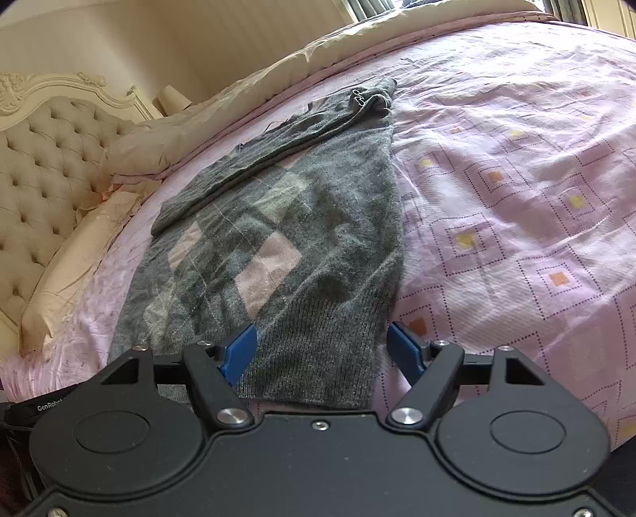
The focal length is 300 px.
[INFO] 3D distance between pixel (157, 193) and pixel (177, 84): 1722 mm
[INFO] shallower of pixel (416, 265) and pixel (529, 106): pixel (416, 265)
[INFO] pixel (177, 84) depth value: 1853 mm
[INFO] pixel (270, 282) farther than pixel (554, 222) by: 87 mm
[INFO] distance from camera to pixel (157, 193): 793 mm
